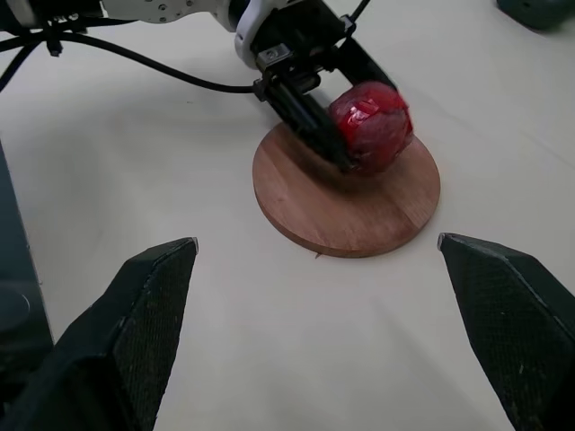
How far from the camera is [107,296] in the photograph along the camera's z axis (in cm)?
6.6

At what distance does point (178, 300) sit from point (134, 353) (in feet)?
0.08

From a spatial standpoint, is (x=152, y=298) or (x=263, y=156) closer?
(x=152, y=298)

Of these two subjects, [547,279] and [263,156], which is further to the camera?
[263,156]

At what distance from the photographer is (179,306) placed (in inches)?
3.45

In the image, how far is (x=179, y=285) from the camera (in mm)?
87

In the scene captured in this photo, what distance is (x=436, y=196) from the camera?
0.858 ft

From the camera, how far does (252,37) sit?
0.784ft

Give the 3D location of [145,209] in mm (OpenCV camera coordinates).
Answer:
(-100, -4, 259)

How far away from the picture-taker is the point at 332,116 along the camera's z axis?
237 mm

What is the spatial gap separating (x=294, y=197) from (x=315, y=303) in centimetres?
7.7

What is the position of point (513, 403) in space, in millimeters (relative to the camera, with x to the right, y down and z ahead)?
(45, 37, 69)

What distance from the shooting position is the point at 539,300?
0.06 meters

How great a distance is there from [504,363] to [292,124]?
20.4 cm

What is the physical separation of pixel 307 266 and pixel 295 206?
0.141 ft

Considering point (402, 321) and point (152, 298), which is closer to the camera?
point (152, 298)

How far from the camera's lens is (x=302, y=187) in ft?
0.86

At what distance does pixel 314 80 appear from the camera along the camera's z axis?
262 mm

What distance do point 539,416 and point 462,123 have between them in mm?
300

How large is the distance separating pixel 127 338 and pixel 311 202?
8.00 inches

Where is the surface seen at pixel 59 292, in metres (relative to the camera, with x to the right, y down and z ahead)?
(-0.143, 0.049, 0.225)
